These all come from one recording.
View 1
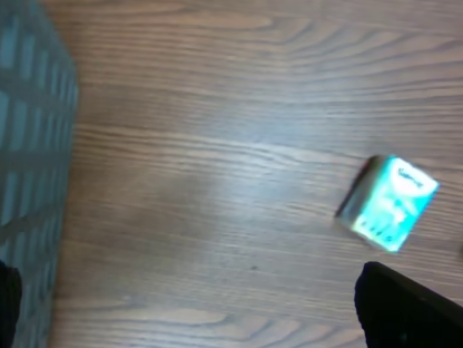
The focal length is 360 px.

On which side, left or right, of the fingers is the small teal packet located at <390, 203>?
Right.
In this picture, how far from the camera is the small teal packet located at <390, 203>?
The small teal packet located at <390, 203> sits about 309 mm away.
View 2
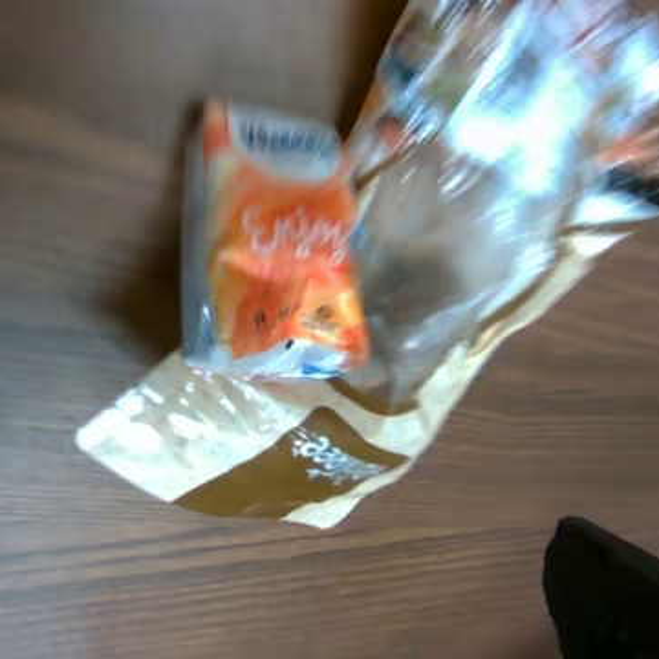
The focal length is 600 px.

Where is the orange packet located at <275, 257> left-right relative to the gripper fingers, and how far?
3 mm right, more or less.
